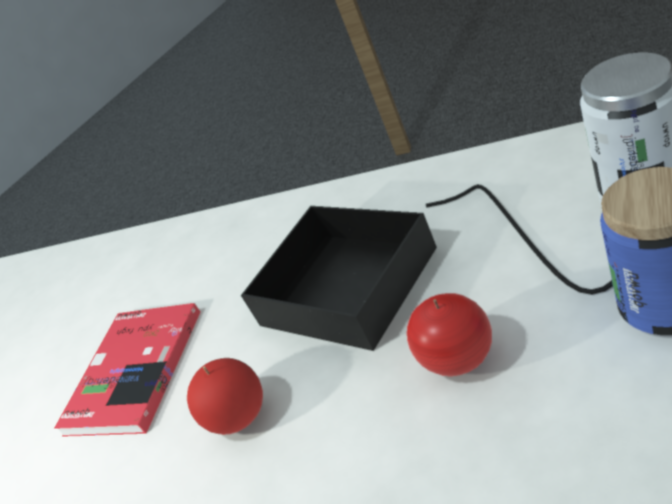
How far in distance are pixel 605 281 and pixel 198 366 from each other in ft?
1.473

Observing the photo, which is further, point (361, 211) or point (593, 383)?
point (361, 211)

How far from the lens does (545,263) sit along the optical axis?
0.738 meters

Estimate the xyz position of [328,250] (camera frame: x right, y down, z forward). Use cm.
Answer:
(-1.0, -0.2, 89.3)

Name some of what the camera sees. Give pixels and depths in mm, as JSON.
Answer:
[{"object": "book", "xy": [129, 372], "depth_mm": 835}, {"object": "jar", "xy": [632, 117], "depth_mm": 649}]

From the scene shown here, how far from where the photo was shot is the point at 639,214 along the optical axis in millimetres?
567

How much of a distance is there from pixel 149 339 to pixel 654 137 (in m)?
0.596

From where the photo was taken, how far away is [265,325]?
0.828 metres

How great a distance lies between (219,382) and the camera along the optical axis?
687mm

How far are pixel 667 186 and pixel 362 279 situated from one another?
349mm

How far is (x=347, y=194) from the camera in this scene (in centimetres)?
97.7

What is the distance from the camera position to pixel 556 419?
60.6 cm

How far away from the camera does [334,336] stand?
2.496 feet

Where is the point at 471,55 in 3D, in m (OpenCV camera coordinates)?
(0.484, -0.704, 2.589)

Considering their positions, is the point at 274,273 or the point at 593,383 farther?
the point at 274,273

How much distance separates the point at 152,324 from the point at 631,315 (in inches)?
21.77

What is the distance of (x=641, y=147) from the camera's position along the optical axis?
0.668m

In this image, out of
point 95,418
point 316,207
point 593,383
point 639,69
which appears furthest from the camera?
point 316,207
